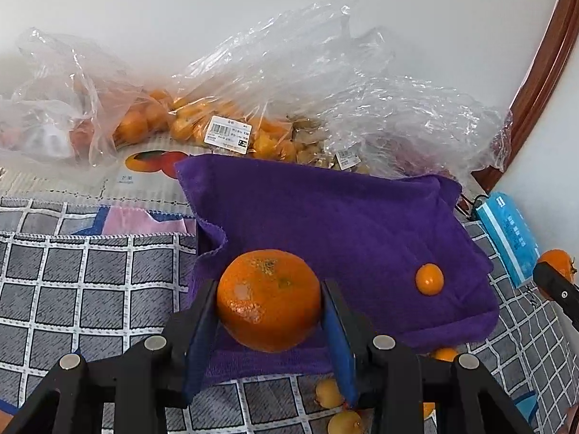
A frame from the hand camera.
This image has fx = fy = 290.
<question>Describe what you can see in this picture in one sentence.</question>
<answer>A black gripper holds an orange citrus fruit over a purple cloth laid on a checked grey fabric, with clear plastic bags of more orange fruit behind it.</answer>
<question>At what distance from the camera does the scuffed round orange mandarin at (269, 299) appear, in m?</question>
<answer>0.097</answer>
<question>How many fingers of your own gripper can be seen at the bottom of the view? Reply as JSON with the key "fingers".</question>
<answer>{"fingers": 2}</answer>
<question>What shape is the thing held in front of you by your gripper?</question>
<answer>It is round, like a slightly flattened ball.</answer>
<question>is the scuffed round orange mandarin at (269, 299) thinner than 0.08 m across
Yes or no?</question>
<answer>yes</answer>
